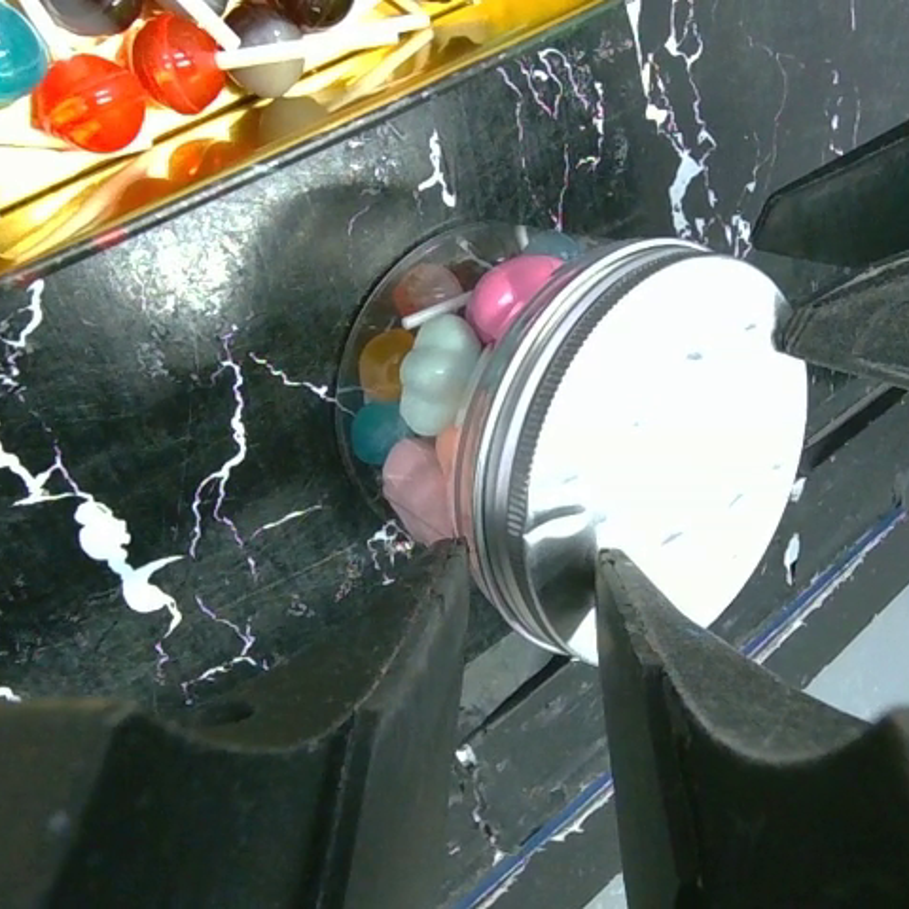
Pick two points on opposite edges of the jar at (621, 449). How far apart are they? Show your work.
True size ≈ 10.2 cm
Opposite edges: (339, 425), (795, 464)
Apparent size = √((795 - 339)² + (464 - 425)²) = 458 px
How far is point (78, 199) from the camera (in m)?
0.131
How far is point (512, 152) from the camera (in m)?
0.189
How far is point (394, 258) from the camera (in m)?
0.178
